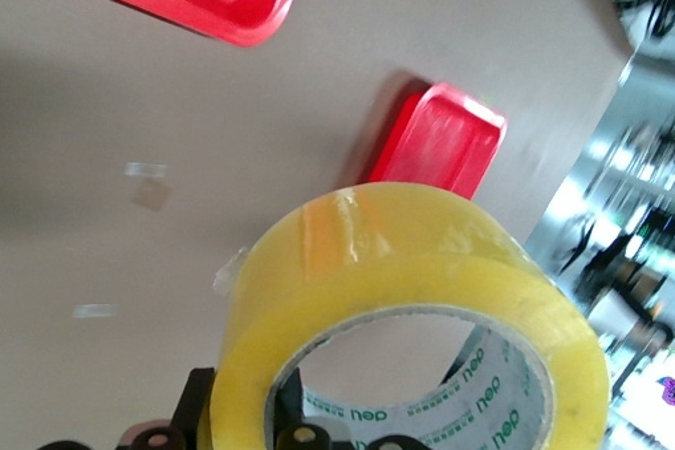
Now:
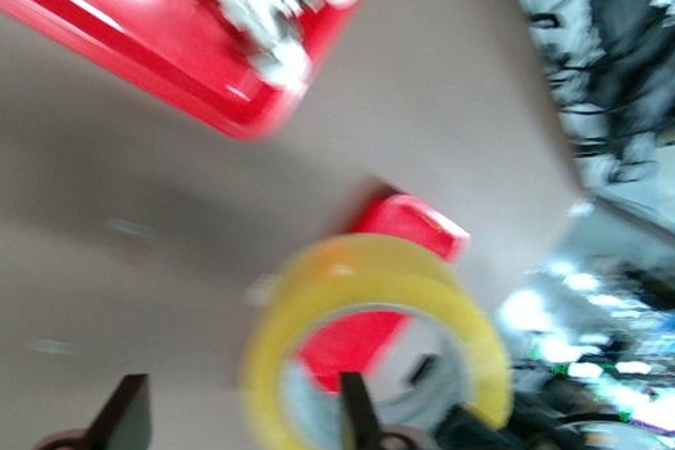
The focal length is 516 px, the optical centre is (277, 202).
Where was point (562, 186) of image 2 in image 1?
[606, 53]
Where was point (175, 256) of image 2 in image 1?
[201, 193]
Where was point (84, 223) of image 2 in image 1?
[93, 171]
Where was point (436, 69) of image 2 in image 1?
out of view
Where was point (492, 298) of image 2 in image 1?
[541, 191]
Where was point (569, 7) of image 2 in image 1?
out of view
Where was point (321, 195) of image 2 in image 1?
[347, 100]
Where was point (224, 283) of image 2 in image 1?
[259, 214]
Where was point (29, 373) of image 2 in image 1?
[75, 340]
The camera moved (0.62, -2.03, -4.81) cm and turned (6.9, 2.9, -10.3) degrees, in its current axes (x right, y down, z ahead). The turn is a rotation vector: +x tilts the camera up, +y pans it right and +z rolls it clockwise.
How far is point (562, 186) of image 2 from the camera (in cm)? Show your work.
In image 1: (606, 53)
Lens distortion: small
Without the rotation = (606, 53) rotated by (-6.9, -2.9, 10.3) degrees = (579, 177)
Disparity in x = 579 − 562 = 17 px
Pixels from centre = 579 − 277 = 302 px
Depth = (focal length × move right − pixels from centre × move ahead) ÷ disparity = (516 × 0.62 − 302 × (-4.81)) ÷ 17 = (319.92 − (-1452.62)) ÷ 17 = 1772.54 ÷ 17 = 104.3 cm
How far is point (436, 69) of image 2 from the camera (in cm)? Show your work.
In image 1: out of view, so can't triangulate
Depth ≈ 59.1 cm
